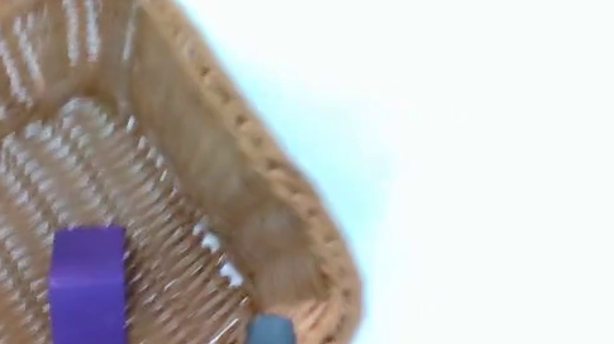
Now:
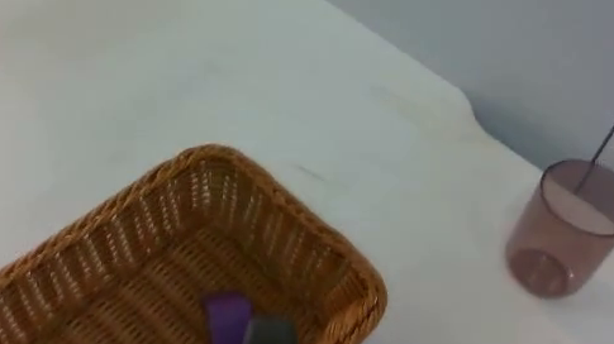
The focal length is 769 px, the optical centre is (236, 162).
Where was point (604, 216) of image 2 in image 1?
out of view
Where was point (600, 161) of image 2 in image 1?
out of view
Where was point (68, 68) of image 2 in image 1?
out of view
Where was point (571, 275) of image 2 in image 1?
out of view
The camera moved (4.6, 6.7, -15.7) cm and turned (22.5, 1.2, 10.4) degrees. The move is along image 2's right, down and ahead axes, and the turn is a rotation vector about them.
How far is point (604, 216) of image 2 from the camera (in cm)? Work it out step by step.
In image 1: out of view, so can't triangulate
Estimated depth ~ 57.6 cm
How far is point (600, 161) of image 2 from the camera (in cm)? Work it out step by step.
In image 1: out of view, so can't triangulate
Estimated depth ~ 69.7 cm
